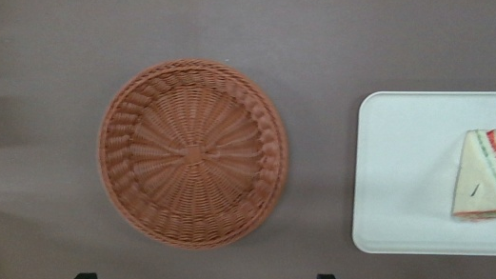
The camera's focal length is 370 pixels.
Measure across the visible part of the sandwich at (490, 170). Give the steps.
Real size ≈ 13.9 cm
Edges: (490, 129), (490, 217)
Size in the image = 217 − 129 = 88 px
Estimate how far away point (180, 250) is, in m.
0.64
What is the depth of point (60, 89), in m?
0.61
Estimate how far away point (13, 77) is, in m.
0.61
